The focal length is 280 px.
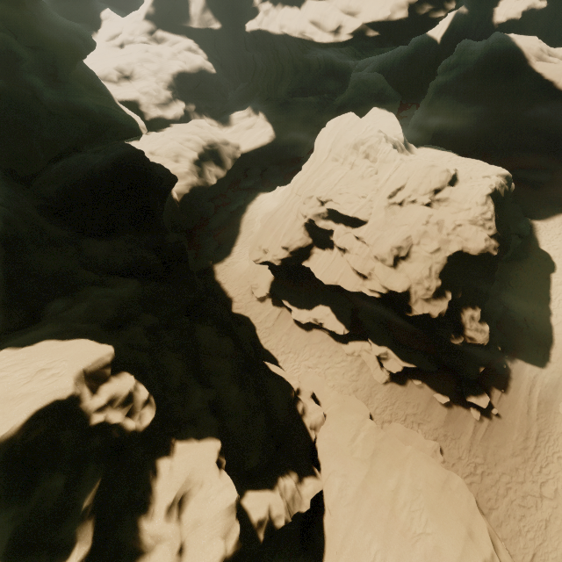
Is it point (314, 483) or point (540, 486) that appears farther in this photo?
point (540, 486)

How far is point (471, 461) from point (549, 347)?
8.18 metres

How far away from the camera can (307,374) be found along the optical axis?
15.9m

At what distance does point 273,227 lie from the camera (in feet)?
65.8

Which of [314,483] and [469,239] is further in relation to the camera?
[469,239]

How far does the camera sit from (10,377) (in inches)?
263

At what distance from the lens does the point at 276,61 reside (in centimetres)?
3334

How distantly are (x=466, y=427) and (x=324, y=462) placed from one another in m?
8.50

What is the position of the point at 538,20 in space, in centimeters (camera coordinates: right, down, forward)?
(3766, -3805, 4106)

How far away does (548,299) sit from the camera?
695 inches

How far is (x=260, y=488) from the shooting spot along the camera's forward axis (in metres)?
8.80

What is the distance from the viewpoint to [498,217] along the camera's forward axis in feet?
55.0

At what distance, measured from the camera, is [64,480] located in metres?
5.90

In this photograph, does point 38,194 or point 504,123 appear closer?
point 38,194

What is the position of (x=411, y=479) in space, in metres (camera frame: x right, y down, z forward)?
(4.70, 7.16, 10.12)

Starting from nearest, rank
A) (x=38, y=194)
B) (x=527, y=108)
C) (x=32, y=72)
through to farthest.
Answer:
1. (x=38, y=194)
2. (x=32, y=72)
3. (x=527, y=108)

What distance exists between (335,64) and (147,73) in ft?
69.4

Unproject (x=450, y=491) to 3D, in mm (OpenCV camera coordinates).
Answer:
(6077, 7560, 10102)

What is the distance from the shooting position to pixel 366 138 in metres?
20.0

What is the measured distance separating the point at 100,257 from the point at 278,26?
31486 millimetres

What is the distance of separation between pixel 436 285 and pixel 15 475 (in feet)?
55.7

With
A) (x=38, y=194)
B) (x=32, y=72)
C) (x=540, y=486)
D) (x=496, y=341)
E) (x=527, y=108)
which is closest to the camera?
(x=540, y=486)

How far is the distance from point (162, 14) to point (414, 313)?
4634 cm
